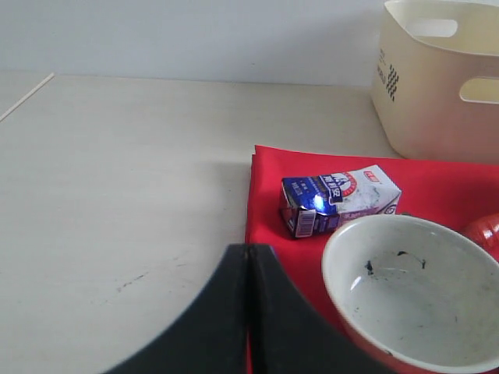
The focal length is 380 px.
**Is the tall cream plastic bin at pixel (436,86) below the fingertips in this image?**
No.

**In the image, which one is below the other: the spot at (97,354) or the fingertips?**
In the image, the spot at (97,354) is below the fingertips.

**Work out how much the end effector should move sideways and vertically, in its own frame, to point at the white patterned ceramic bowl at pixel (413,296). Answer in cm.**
To line the gripper up with the white patterned ceramic bowl at pixel (413,296) in its own frame, it should move 12.9 cm to the right and 12.8 cm down.

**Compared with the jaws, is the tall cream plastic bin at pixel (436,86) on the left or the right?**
Right for the tall cream plastic bin at pixel (436,86).

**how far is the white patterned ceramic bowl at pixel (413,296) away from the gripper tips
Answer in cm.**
It's 23.6 cm.

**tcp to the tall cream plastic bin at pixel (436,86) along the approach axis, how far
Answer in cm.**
I'd say 31.5 cm.

